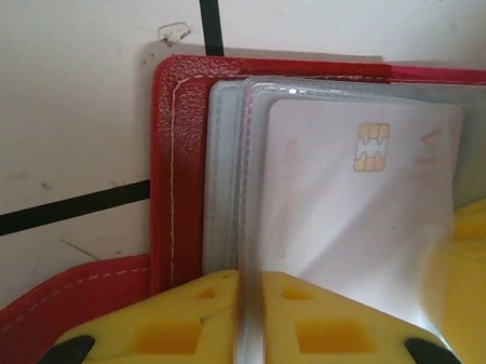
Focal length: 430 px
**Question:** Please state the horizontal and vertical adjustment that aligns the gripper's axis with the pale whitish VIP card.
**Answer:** 0.025 metres right, 0.013 metres up

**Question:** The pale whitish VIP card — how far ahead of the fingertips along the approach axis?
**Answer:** 0.012 metres

